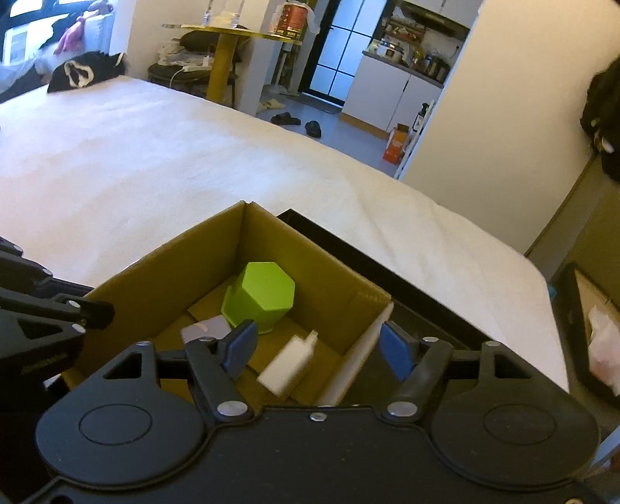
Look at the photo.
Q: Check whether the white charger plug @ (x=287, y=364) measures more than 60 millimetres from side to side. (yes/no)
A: no
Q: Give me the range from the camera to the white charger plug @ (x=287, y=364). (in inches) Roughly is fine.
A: It's about 8 inches away.
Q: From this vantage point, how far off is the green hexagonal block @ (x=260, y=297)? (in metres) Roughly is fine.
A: Depth: 0.22 metres.
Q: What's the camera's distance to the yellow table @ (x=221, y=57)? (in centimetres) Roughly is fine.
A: Somewhere near 85 centimetres.
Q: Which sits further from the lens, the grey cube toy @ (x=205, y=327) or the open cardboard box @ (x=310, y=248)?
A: It would be the open cardboard box.
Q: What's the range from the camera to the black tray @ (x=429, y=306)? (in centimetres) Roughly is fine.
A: The camera is 33 centimetres from the black tray @ (x=429, y=306).
